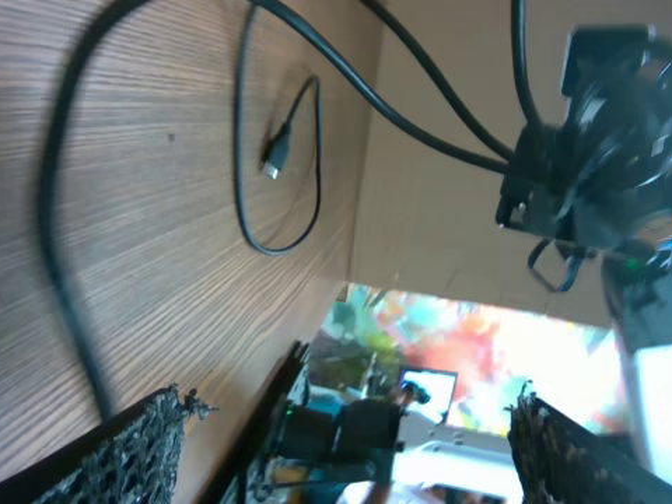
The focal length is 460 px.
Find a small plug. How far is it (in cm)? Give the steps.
Location: (277, 147)
Opposite edges: (268, 175), (286, 124)
Span in pixels = sqrt((286 - 268)^2 + (175 - 124)^2) = 54 px
Actual span: about 5.1 cm
Depth = focal length * actual span / span in pixels = 460 * 5.1 / 54 = 43.4 cm
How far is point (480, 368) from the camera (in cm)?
260.5
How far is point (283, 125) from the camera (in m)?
0.426
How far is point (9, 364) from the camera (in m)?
0.179
